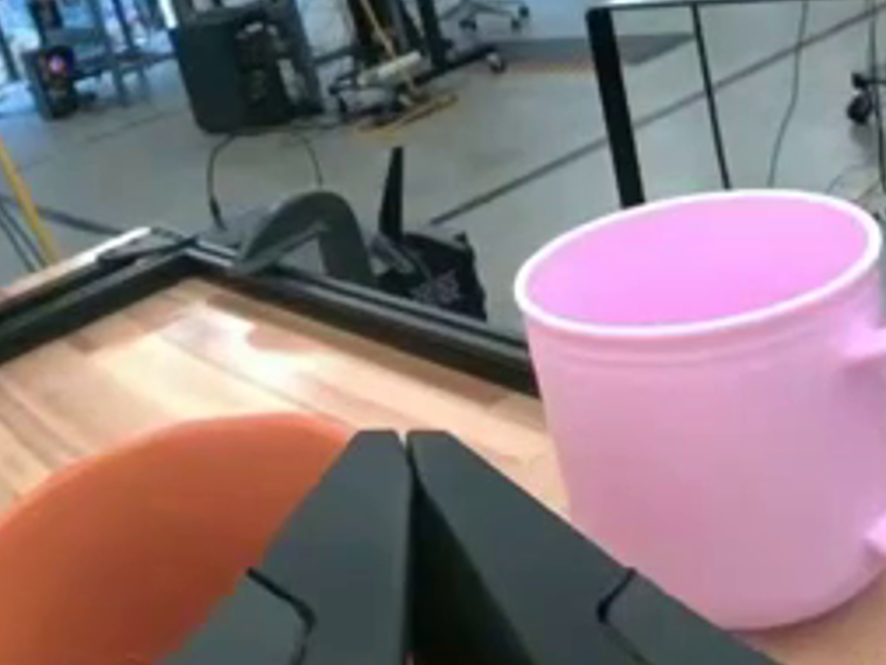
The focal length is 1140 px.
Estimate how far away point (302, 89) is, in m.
4.837
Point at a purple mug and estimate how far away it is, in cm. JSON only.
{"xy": [723, 393], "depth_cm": 24.3}
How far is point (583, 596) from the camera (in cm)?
7.2
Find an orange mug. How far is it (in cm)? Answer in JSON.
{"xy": [127, 568], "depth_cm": 24.9}
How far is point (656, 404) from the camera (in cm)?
25.0
